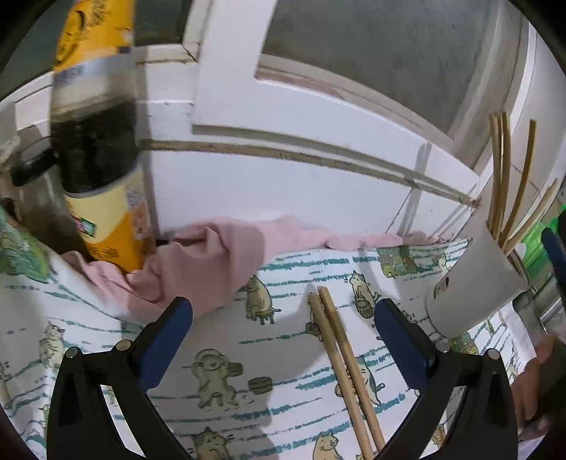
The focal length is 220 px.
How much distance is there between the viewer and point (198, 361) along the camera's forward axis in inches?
4.74

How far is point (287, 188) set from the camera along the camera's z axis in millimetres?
175

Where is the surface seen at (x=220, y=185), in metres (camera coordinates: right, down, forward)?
(-0.048, -0.039, 0.160)

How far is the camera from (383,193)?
0.20 metres

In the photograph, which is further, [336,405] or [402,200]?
[402,200]

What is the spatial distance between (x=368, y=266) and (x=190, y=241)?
17.9 cm

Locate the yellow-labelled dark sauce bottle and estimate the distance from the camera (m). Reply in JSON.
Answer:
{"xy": [102, 170], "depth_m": 0.077}

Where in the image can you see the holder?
(474,283)

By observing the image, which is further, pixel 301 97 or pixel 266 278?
pixel 266 278

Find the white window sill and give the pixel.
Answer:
(283, 184)

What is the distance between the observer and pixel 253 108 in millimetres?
128

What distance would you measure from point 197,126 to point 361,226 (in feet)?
0.61

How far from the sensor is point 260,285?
17.6 cm

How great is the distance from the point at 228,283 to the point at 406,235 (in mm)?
238

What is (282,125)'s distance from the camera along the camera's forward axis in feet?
0.46

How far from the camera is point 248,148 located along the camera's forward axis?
15.3cm

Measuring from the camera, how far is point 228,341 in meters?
0.14

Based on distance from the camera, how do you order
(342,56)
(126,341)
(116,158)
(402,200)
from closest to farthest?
(126,341)
(116,158)
(342,56)
(402,200)

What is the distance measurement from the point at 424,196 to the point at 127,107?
0.935 ft

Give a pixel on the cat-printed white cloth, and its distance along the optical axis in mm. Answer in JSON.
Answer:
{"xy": [226, 375], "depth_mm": 119}

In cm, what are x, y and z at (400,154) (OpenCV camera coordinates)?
(11.2, -7.7, 17.3)

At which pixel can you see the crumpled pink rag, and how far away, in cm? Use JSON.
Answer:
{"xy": [212, 262], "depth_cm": 13.7}
